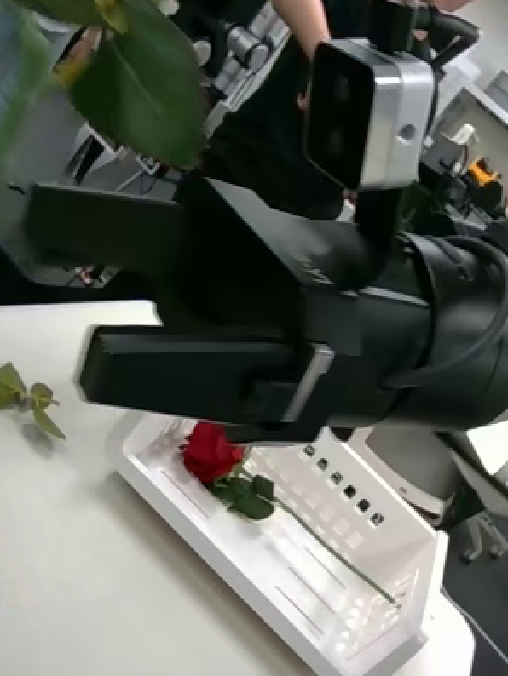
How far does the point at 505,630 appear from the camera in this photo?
2.82 meters

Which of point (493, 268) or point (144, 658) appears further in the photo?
point (144, 658)

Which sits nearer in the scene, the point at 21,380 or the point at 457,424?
the point at 457,424

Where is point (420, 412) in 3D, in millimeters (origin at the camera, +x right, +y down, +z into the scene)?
(68, 31, 271)

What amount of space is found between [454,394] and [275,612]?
1.418ft

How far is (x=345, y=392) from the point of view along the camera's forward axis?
234 millimetres

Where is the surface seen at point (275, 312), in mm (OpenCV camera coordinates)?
(7, -8, 224)

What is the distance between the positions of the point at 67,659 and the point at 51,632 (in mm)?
24

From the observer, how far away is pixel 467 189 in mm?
1133

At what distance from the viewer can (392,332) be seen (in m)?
0.24

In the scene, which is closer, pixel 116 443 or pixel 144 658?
pixel 144 658

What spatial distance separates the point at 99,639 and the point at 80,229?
38.5cm

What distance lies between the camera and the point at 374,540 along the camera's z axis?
85.2 centimetres

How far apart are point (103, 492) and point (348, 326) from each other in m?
0.51

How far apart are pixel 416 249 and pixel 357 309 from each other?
61 mm

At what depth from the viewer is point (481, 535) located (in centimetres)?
338.3

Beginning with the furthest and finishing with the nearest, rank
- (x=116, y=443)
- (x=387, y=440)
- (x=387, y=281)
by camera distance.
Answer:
(x=387, y=440)
(x=116, y=443)
(x=387, y=281)

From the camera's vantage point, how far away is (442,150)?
1.08 meters

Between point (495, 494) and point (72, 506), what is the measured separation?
0.38 metres

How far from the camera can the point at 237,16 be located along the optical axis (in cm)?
212.5

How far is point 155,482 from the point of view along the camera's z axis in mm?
661

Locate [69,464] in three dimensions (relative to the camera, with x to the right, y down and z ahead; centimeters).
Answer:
(-18.2, 12.6, 66.4)

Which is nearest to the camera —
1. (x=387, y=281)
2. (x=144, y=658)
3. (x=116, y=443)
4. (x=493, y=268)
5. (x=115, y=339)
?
(x=115, y=339)
